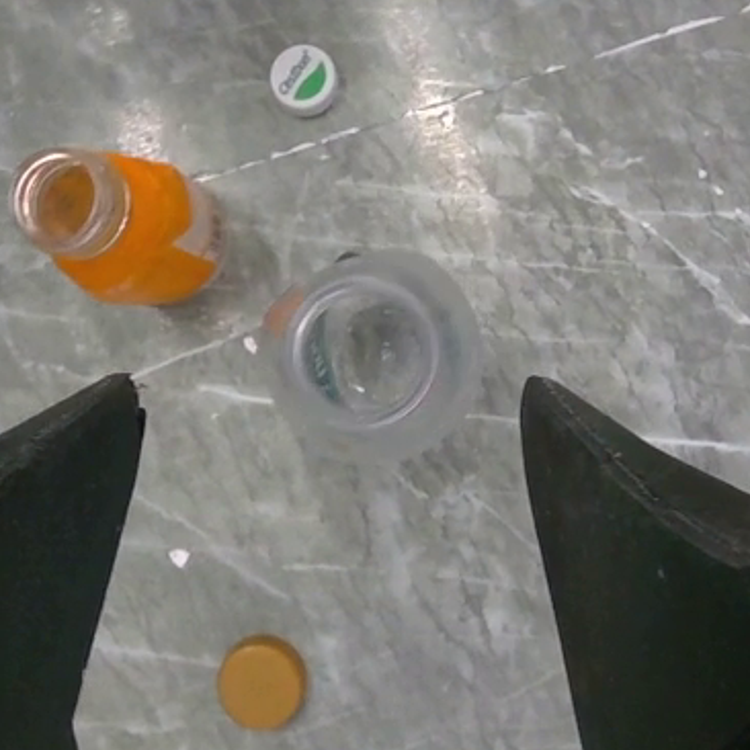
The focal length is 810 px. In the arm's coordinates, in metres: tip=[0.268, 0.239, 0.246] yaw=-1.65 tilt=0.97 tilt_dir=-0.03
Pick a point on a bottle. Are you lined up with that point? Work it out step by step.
Bottle: pixel (123, 224)
Spot straight below the gripper: (384, 382)
Error right in the image ≈ -0.090 m
Error up in the image ≈ 0.058 m
Image right, in the arm's axes = (cos(yaw), sin(yaw)) = (cos(-1.65), sin(-1.65)) = (-0.079, -0.997)
Image up, in the arm's axes = (-sin(yaw), cos(yaw)) = (0.997, -0.079)
Move = error right × image right + error up × image up = -0.090 × (-0.079, -0.997) + 0.058 × (0.997, -0.079) = (0.065, 0.085) m
Goal = tip + move = (0.268, 0.239) + (0.065, 0.085) = (0.333, 0.324) m
Length of the move = √(0.065² + 0.085²) = 0.107 m
Lined up (within 0.02 m)? 0.107 ≥ 0.02, so no
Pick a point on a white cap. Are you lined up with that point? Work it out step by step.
White cap: pixel (306, 80)
Spot straight below the gripper: (384, 382)
Error right in the image ≈ -0.035 m
Error up in the image ≈ 0.142 m
Image right, in the arm's axes = (cos(yaw), sin(yaw)) = (cos(-1.65), sin(-1.65)) = (-0.079, -0.997)
Image up, in the arm's axes = (-sin(yaw), cos(yaw)) = (0.997, -0.079)
Move = error right × image right + error up × image up = -0.035 × (-0.079, -0.997) + 0.142 × (0.997, -0.079) = (0.144, 0.024) m
Goal = tip + move = (0.268, 0.239) + (0.144, 0.024) = (0.412, 0.263) m
Length of the move = √(0.144² + 0.024²) = 0.146 m
Lined up (within 0.02 m)? 0.146 ≥ 0.02, so no
